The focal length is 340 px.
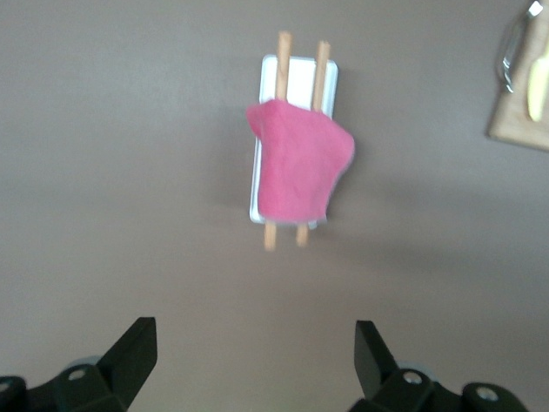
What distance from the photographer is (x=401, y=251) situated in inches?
20.96

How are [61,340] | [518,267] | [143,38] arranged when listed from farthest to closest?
[61,340] → [518,267] → [143,38]

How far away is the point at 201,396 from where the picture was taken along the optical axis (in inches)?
24.04

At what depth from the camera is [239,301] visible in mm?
567

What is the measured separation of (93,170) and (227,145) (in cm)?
22.0

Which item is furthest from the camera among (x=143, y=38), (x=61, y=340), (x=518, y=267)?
(x=61, y=340)

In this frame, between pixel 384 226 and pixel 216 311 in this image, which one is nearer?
pixel 384 226

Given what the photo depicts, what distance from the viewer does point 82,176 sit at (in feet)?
1.769

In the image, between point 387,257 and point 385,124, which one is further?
point 387,257

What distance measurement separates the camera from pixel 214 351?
0.590m

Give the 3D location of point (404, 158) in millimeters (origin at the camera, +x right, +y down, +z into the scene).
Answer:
(195, -70, 504)

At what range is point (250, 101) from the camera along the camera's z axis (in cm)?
50.1

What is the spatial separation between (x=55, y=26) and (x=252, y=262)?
459 millimetres

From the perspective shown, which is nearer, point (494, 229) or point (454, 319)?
point (494, 229)

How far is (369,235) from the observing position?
0.531 m

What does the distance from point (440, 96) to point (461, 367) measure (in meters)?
0.450

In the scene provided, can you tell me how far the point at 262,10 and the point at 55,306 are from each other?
1.950 feet

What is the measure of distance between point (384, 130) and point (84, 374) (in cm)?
48.0

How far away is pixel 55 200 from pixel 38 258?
11.0cm

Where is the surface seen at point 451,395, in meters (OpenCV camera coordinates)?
(0.055, 0.059, 0.103)

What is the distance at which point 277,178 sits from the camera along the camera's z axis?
38.4 centimetres

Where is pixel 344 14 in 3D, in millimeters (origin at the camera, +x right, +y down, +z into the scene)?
(98, -267, 469)

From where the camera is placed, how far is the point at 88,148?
1.736 feet
